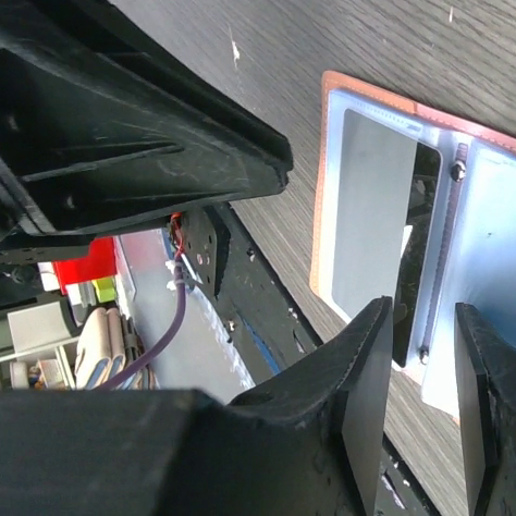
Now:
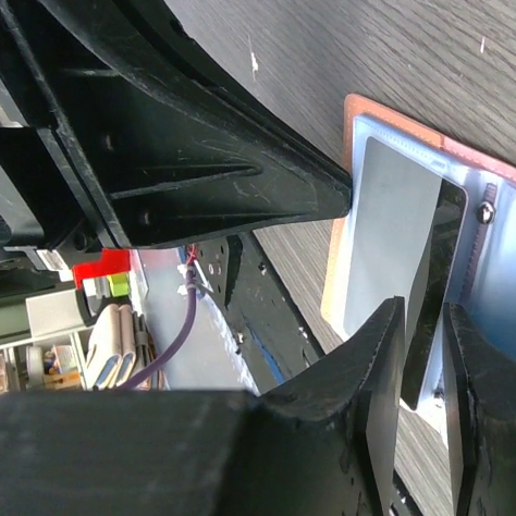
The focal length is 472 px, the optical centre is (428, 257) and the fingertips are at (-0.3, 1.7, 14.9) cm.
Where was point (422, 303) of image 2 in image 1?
[404, 262]
